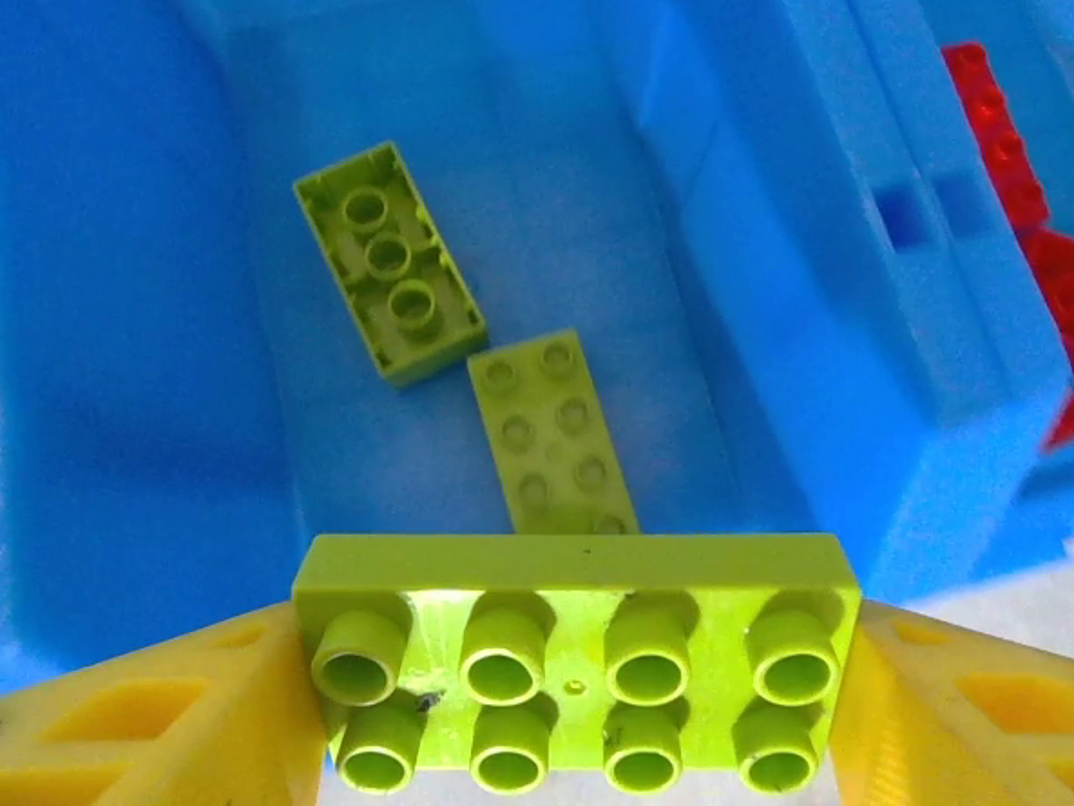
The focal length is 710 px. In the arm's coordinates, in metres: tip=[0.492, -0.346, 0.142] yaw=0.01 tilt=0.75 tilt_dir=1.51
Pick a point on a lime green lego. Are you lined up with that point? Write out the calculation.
Lime green lego: pixel (417, 316)
Spot straight below the gripper: (575, 642)
Gap right in the picture ≈ -0.038 m
Gap up in the picture ≈ 0.082 m
Picture right, in the arm's axes = (cos(yaw), sin(yaw)) = (cos(0.01), sin(0.01)) = (1.000, 0.010)
Picture up, in the arm's axes = (-sin(yaw), cos(yaw)) = (-0.010, 1.000)
Move = gap right × picture right + gap up × picture up = -0.038 × (1.000, 0.010) + 0.082 × (-0.010, 1.000) = (-0.039, 0.082) m
Goal = tip + move = (0.492, -0.346) + (-0.039, 0.082) = (0.453, -0.264) m
Length of the move = √((-0.039)² + 0.082²) = 0.091 m
Lined up (within 0.02 m)? 0.091 ≥ 0.02, so no
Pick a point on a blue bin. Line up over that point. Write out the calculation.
Blue bin: pixel (690, 149)
Spot straight below the gripper: (575, 642)
Gap right in the picture ≈ 0.035 m
Gap up in the picture ≈ 0.117 m
Picture right, in the arm's axes = (cos(yaw), sin(yaw)) = (cos(0.01), sin(0.01)) = (1.000, 0.010)
Picture up, in the arm's axes = (-sin(yaw), cos(yaw)) = (-0.010, 1.000)
Move = gap right × picture right + gap up × picture up = 0.035 × (1.000, 0.010) + 0.117 × (-0.010, 1.000) = (0.034, 0.117) m
Goal = tip + move = (0.492, -0.346) + (0.034, 0.117) = (0.526, -0.229) m
Length of the move = √(0.034² + 0.117²) = 0.122 m
Lined up already (within 0.02 m)? 0.122 ≥ 0.02, so no
